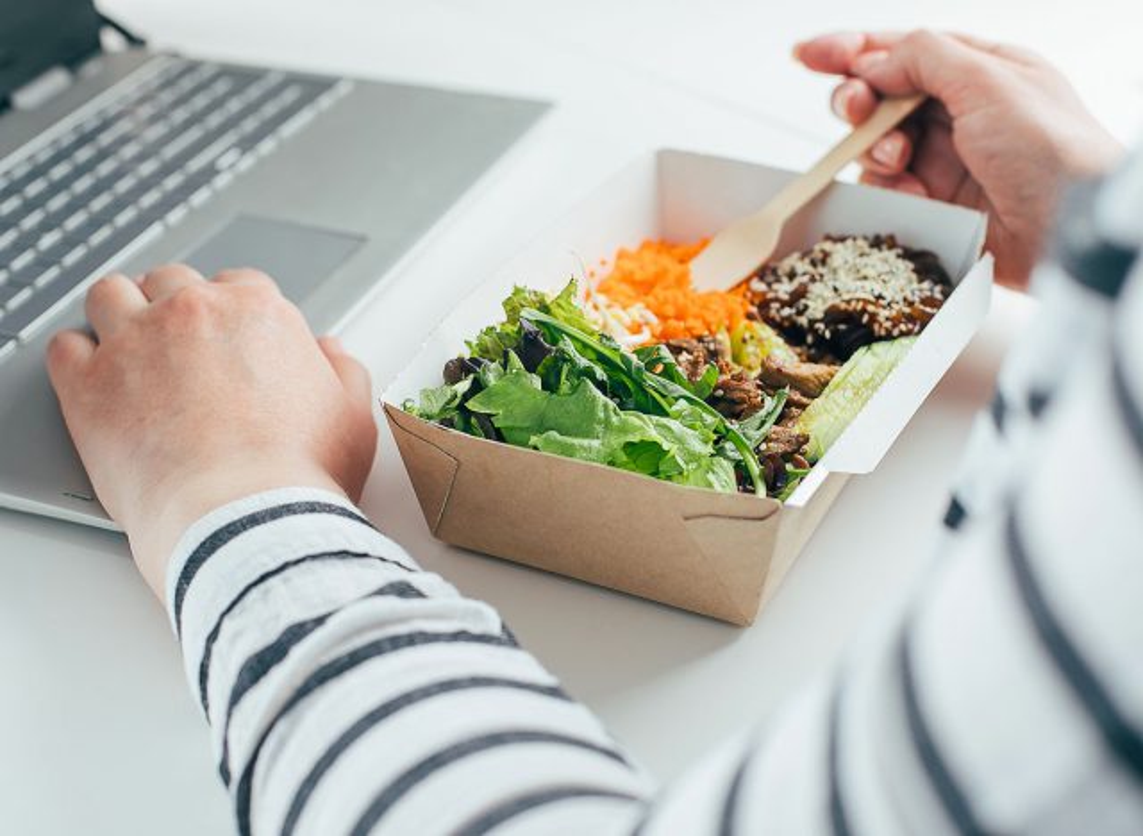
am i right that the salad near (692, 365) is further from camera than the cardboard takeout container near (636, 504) Yes
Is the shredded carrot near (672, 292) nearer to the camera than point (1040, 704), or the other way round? Point (1040, 704)
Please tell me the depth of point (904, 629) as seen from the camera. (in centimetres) 35.9 cm
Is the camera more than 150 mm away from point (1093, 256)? Yes
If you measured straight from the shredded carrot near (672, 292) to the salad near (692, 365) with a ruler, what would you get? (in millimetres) 51 mm
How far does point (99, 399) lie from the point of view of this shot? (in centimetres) 59.0 cm
